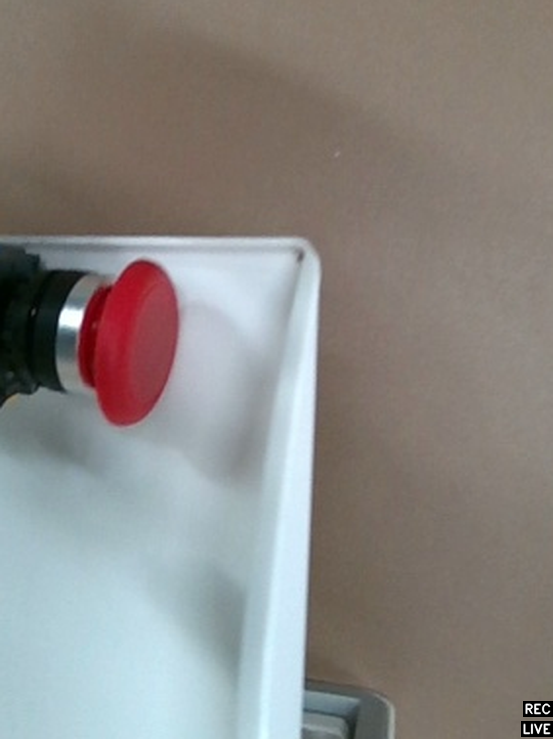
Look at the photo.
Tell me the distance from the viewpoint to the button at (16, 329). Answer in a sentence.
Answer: The camera is separated from the button at (16, 329) by 0.166m.
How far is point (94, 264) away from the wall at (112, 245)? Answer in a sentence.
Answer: The actual distance between point (94, 264) and the wall at (112, 245) is close to 0.007m.
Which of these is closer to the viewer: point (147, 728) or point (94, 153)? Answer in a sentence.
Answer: Out of point (147, 728) and point (94, 153), closest to the camera is point (147, 728).
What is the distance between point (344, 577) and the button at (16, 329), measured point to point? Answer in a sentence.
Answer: The direct distance between point (344, 577) and the button at (16, 329) works out to 0.210m.
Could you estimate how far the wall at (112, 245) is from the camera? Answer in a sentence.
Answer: The estimated depth of the wall at (112, 245) from the camera is 0.186m.
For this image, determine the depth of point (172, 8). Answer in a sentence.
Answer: The distance from the camera to point (172, 8) is 0.343m.
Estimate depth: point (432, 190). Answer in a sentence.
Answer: The camera is separated from point (432, 190) by 0.320m.
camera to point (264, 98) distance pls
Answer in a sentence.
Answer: The camera's distance to point (264, 98) comes out to 0.334m.
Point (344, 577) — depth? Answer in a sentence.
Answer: Point (344, 577) has a depth from the camera of 0.333m.
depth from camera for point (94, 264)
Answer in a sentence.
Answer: Seen from the camera, point (94, 264) lies at a depth of 0.184m.
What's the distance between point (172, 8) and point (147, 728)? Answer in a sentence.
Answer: The segment joining point (172, 8) and point (147, 728) has a length of 0.301m.
